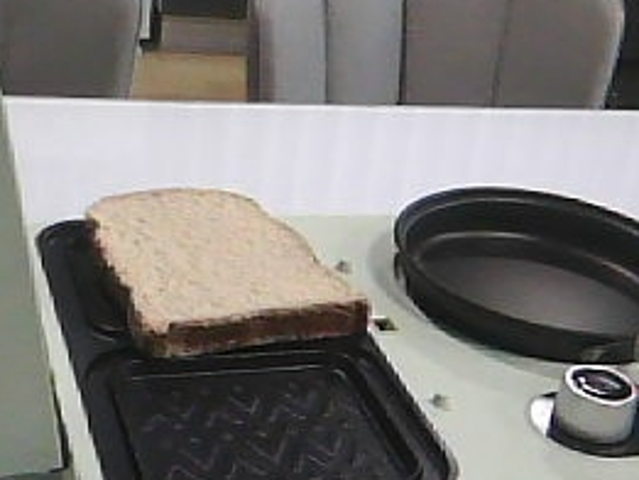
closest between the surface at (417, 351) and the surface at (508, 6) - the surface at (417, 351)
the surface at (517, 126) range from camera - 103 cm
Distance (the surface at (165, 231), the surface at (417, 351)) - 14 cm
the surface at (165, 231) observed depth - 58 cm
